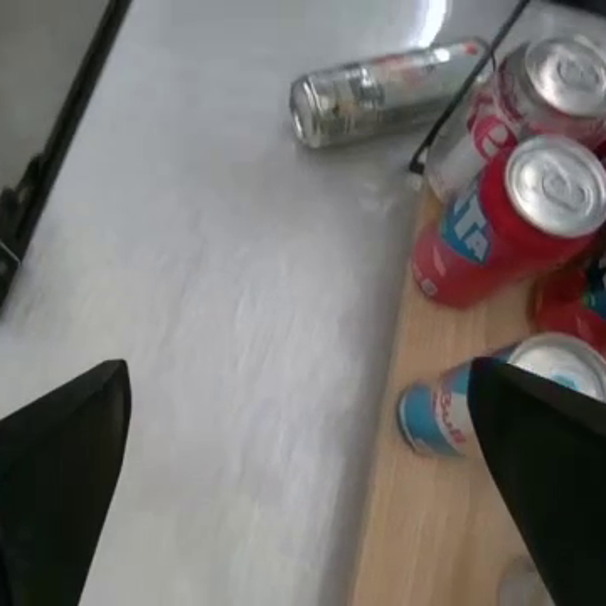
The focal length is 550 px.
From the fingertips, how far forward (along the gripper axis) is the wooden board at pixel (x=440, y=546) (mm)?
159 millimetres.
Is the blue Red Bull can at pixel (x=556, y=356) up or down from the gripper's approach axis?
Down.
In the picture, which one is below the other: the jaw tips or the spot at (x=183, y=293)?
The jaw tips.
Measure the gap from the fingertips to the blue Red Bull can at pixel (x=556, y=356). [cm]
17.1 centimetres.
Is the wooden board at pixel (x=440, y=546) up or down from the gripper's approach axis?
Down.
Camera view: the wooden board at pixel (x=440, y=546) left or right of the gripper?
Right.
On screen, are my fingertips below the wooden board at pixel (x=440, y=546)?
No.
